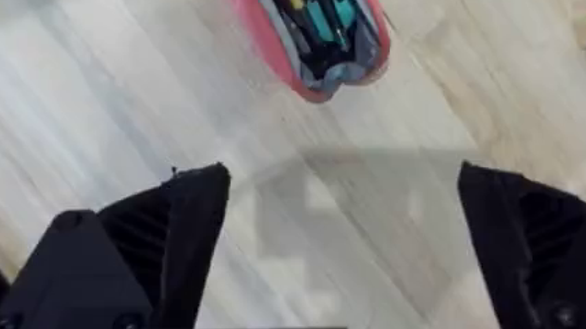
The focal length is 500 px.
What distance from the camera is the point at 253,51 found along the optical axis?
0.448m

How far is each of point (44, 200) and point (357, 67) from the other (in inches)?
11.71

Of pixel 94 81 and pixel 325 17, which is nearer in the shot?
pixel 325 17

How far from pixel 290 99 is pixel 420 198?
0.148 metres

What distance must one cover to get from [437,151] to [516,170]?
0.077 meters

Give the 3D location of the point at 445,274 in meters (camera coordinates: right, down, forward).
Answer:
(0.140, 0.102, 0.455)

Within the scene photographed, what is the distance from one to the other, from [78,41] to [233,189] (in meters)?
0.187

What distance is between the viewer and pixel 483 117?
444 mm

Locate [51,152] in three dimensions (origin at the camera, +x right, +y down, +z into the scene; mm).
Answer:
(-210, -11, 462)

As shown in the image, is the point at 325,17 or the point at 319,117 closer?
the point at 325,17

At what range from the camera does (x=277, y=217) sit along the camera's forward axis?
1.504 feet

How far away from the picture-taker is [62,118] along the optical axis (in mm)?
460

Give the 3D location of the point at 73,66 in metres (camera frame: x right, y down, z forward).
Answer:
(-0.191, -0.086, 0.456)

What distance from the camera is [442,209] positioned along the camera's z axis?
451 mm

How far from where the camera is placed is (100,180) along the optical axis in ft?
1.517

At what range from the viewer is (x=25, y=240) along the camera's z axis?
1.539 ft

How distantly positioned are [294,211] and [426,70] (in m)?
0.175

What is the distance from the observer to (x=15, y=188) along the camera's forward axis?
1.529 ft

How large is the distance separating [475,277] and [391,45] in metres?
0.227

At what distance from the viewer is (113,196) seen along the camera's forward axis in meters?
0.463

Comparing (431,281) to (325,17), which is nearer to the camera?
(325,17)
